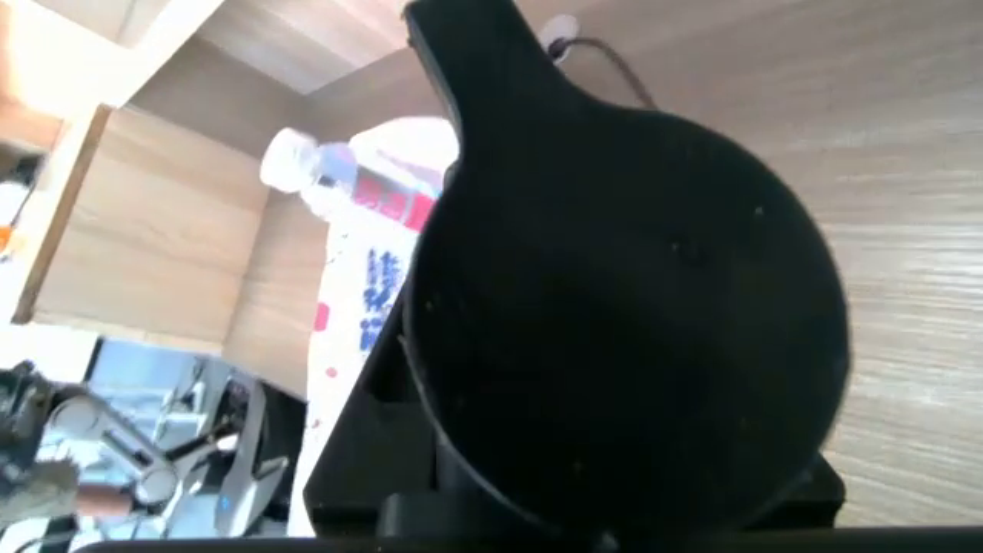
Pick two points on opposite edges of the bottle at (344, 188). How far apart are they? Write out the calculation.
Real size ~ 4.4 cm
Edges: (332, 217), (357, 160)
Size in the image = sqrt((357 - 332)**2 + (217 - 160)**2) = 62 px
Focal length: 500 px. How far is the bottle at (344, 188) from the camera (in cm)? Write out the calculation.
Distance from the camera = focal length * real size / size in the image = 500 * 4.4 / 62 = 35.5 cm
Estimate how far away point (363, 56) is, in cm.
69.7
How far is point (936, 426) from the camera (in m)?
0.226
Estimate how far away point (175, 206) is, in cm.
77.7
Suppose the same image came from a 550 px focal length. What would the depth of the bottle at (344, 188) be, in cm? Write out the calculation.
Distance from the camera = focal length * real size / size in the image = 550 * 4.4 / 62 = 39.0 cm
